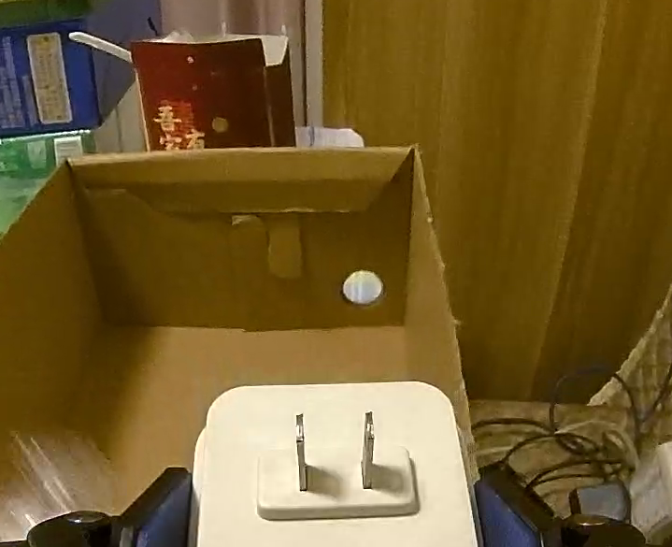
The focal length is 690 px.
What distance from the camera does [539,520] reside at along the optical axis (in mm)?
99

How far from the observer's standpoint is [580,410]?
83.0cm

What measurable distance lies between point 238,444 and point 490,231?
72.8 cm

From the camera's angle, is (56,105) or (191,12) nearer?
(56,105)

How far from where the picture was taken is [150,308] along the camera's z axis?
45.6 centimetres

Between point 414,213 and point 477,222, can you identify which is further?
point 477,222

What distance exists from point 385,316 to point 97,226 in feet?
0.64

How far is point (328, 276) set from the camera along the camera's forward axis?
0.44 metres

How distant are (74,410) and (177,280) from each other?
0.11 m

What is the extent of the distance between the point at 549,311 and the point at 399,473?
82.4 cm

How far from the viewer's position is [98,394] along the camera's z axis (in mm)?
410

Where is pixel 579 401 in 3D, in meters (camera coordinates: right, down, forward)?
(0.367, 0.188, 0.998)

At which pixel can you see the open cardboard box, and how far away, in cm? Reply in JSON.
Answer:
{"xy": [244, 272], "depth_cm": 43.8}

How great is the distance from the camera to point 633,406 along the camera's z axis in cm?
80.1

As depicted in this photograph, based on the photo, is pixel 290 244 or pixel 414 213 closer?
pixel 414 213

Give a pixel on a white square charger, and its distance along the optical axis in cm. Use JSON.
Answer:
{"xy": [335, 515], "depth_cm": 11.8}

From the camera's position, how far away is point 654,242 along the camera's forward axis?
849mm

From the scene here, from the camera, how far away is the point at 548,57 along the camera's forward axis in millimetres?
706

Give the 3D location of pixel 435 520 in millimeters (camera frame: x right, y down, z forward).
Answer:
(17, 43, 117)
